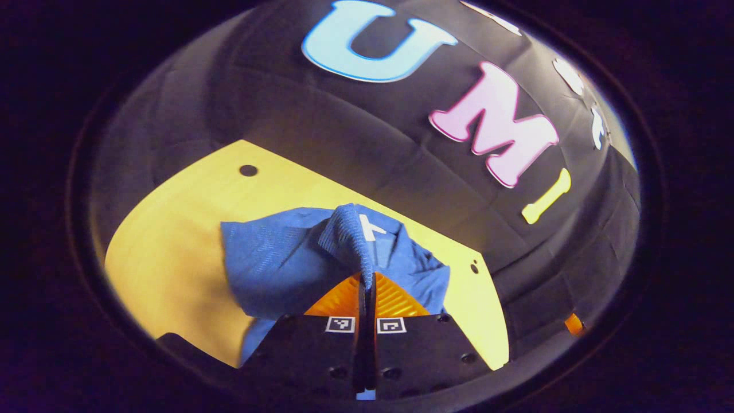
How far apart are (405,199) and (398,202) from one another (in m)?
0.026

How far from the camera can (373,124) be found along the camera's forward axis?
36.8 cm

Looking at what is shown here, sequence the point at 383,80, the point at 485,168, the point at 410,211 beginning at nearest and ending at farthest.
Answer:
the point at 383,80, the point at 485,168, the point at 410,211

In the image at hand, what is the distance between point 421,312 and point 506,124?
48.6 centimetres

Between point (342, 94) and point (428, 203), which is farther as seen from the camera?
point (428, 203)

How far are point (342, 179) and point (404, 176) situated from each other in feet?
0.565

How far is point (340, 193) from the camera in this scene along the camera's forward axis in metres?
0.513

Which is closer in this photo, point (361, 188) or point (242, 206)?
point (242, 206)

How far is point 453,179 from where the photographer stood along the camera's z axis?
1.487 ft

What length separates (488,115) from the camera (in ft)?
0.962

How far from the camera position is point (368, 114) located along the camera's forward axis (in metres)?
0.352

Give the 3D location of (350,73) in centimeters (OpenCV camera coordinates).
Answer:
(-3.3, -33.1, 28.0)

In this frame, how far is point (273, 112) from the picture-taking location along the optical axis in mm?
358

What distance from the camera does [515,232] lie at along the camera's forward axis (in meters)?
0.575

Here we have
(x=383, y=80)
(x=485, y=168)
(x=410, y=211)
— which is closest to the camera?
(x=383, y=80)

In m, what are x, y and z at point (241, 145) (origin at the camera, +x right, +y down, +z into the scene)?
(-0.382, -0.230, 0.433)

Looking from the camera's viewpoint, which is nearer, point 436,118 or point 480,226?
point 436,118

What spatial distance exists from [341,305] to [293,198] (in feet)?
1.240

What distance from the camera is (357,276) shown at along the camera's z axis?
0.128 meters

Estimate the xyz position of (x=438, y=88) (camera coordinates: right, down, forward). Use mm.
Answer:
(151, -290, 275)

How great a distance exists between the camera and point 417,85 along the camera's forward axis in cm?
27.8

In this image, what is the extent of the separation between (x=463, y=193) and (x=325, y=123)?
1.405 ft

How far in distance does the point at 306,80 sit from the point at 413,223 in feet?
1.862
